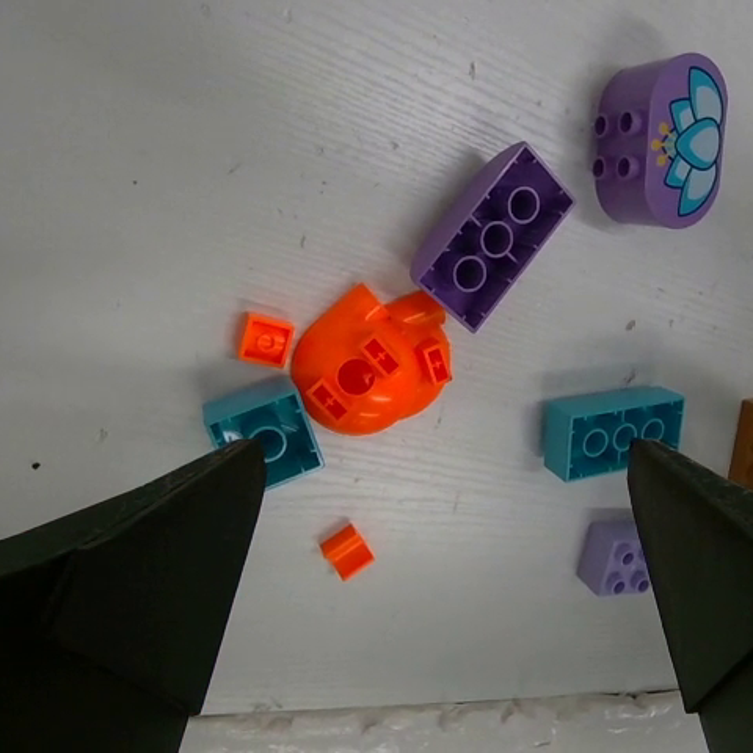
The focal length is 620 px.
Q1. If the camera rolled a full turn around its lens axis, which side of the image would the purple brick seen at (491,236) be on, right or left?
A1. Right.

Q2. Scanning the photo from top to bottom, do you reach the long teal brick seen at (615,429) before the purple brick seen at (491,236)?
A2. No.

Q3. Would denying that the purple brick seen at (491,236) is to the left of the long teal brick seen at (615,429) be a mistake?
A3. Yes.

